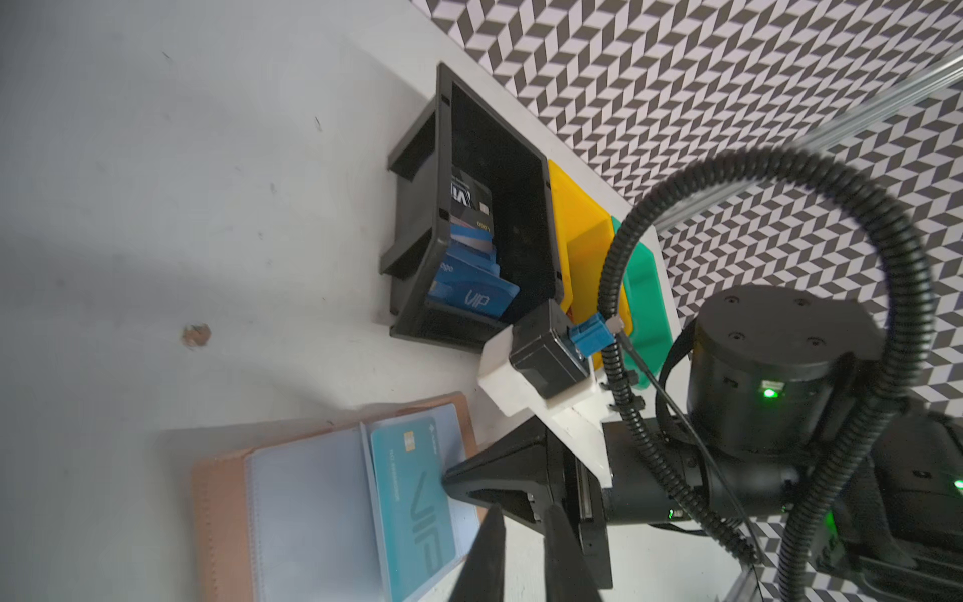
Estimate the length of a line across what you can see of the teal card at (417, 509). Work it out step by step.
Physical span ≈ 4.5 cm
Opposite edges: (381, 514), (448, 505)
Span in pixels = sqrt((448 - 381)^2 + (514 - 505)^2) = 68 px
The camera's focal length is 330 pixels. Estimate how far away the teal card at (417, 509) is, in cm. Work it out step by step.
Distance from the camera = focal length * physical span / span in pixels = 330 * 4.5 / 68 = 21.8 cm
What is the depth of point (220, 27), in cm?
21.8
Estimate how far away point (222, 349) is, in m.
0.17
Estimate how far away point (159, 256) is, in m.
0.16
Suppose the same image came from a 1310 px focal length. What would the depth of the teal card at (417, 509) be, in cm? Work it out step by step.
Distance from the camera = focal length * physical span / span in pixels = 1310 * 4.5 / 68 = 86.7 cm
